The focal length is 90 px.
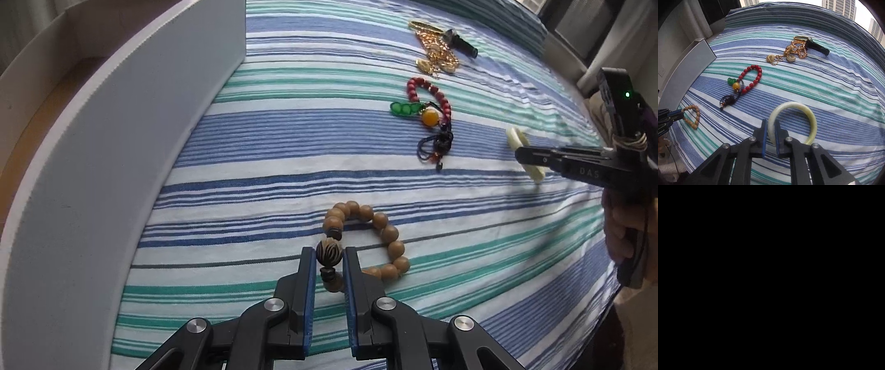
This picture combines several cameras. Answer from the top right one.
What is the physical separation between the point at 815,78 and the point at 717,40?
56.7 cm

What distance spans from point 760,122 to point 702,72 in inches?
11.52

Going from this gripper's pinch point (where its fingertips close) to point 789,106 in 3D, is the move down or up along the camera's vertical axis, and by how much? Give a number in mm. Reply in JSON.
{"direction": "up", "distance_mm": 23}

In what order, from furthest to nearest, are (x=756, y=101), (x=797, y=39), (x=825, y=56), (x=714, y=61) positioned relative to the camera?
(x=714, y=61), (x=797, y=39), (x=825, y=56), (x=756, y=101)

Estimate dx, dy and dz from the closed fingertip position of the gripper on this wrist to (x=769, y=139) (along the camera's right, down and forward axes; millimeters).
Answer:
(-3, 31, 0)

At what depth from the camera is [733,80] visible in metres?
0.183

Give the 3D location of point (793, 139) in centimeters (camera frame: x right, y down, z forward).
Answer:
(2.1, 3.9, 7.2)

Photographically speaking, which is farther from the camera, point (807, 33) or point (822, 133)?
point (807, 33)

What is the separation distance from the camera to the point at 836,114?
0.128 meters

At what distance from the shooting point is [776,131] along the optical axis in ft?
0.305

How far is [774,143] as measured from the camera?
0.381ft

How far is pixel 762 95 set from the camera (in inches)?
6.51

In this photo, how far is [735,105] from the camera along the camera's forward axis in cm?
16.4

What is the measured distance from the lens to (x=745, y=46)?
0.255 meters

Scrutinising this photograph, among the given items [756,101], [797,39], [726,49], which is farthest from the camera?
[726,49]

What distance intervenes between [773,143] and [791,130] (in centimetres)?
3.7

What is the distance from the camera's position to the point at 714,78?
0.212 m

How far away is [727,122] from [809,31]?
439 millimetres

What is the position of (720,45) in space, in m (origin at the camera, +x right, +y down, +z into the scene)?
(-0.249, -0.262, 0.319)

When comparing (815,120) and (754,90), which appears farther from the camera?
(754,90)

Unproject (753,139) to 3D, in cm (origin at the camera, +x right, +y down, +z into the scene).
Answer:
(-1.6, 3.8, 7.3)

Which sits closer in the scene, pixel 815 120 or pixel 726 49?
pixel 815 120

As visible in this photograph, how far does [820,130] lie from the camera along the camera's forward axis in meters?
0.122

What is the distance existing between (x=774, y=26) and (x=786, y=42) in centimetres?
19.2

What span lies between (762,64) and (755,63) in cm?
2.0

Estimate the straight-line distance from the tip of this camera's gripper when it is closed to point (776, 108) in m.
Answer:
0.023

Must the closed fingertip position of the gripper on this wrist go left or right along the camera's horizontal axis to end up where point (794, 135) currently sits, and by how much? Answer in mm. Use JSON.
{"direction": "right", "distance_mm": 36}
